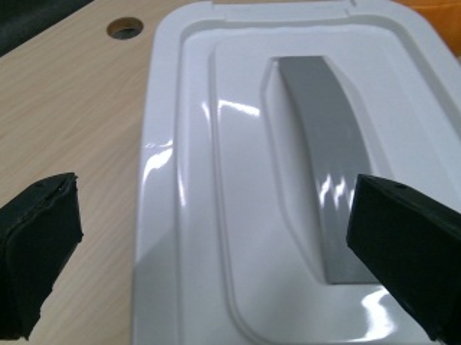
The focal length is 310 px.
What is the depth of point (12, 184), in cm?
29.7
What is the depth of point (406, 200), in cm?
7.5
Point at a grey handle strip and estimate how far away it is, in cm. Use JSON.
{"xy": [334, 140], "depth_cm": 14.0}
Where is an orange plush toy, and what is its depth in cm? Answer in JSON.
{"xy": [458, 17], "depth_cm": 27.5}
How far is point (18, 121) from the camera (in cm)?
33.9
